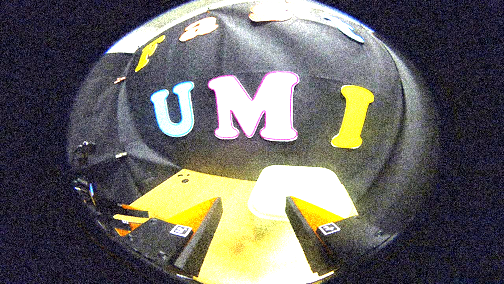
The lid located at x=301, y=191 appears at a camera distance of 229 millimetres.
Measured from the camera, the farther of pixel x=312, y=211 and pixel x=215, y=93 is pixel x=215, y=93.
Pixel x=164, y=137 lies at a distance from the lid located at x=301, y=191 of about 756 millimetres.
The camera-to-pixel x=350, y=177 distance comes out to 517 millimetres.
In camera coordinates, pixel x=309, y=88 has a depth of 366 millimetres.
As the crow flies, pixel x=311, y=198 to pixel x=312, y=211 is 130 millimetres.
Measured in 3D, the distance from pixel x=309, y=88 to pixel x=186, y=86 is 511 millimetres.
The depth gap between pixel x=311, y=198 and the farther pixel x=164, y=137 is 419 millimetres.
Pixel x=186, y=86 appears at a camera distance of 455 millimetres.
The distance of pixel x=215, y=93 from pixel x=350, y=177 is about 819 millimetres.
